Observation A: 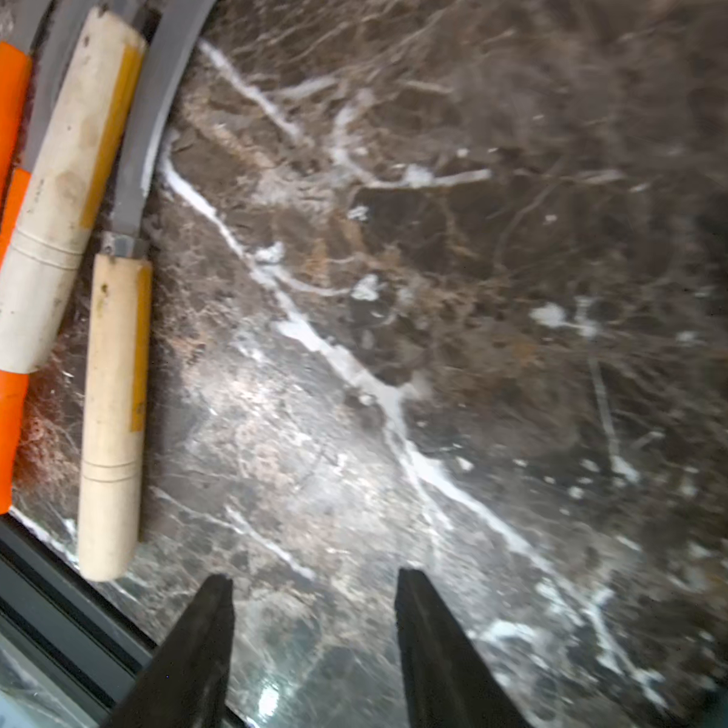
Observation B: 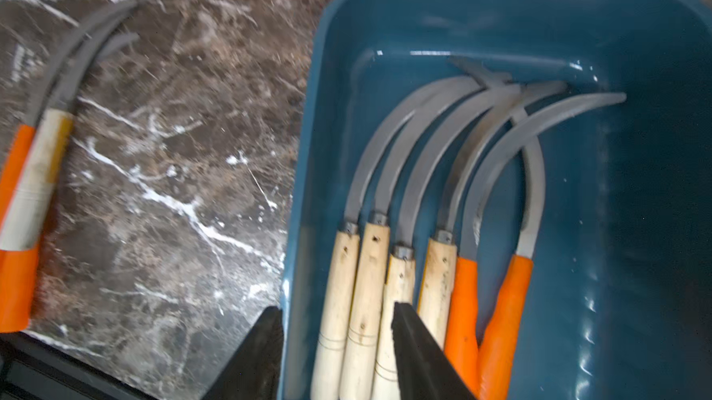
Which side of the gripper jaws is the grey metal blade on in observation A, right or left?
left

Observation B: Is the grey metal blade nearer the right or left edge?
right

